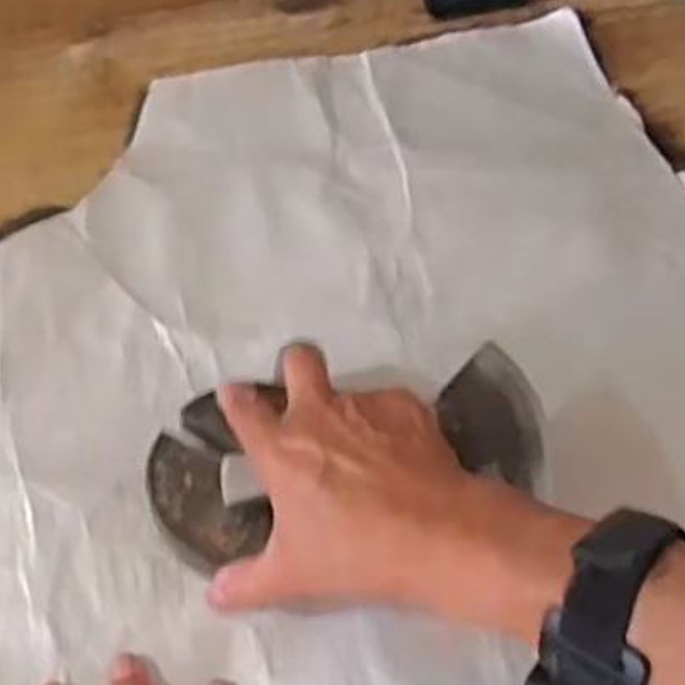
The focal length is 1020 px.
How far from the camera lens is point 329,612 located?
17.32 inches

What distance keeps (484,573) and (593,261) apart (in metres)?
0.245

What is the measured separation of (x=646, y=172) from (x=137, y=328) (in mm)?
299

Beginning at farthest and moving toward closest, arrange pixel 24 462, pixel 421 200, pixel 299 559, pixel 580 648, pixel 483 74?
1. pixel 483 74
2. pixel 421 200
3. pixel 24 462
4. pixel 299 559
5. pixel 580 648

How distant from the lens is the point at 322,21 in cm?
70.1

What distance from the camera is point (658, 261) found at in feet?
1.795

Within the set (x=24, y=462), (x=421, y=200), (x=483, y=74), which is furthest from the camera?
(x=483, y=74)

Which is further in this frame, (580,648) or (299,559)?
(299,559)

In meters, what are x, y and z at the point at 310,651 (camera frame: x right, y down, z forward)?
(-0.014, 0.131, 0.431)

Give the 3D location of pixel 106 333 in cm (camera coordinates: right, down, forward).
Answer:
(-12.2, -0.5, 51.8)

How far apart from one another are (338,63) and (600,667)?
441 mm

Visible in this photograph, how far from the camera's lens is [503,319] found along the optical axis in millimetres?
528

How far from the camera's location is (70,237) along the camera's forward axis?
549 mm

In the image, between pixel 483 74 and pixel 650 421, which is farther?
pixel 483 74

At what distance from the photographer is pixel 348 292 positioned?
53.7cm

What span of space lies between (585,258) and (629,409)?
0.302 ft

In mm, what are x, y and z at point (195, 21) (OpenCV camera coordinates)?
(-101, -218, 696)

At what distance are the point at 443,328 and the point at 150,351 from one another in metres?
0.150

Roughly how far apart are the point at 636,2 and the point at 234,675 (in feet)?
1.741

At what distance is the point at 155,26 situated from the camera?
27.22 inches

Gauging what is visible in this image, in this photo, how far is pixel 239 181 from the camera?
22.93 inches

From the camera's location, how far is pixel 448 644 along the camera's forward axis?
16.78 inches

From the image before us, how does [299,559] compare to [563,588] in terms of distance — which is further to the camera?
[299,559]
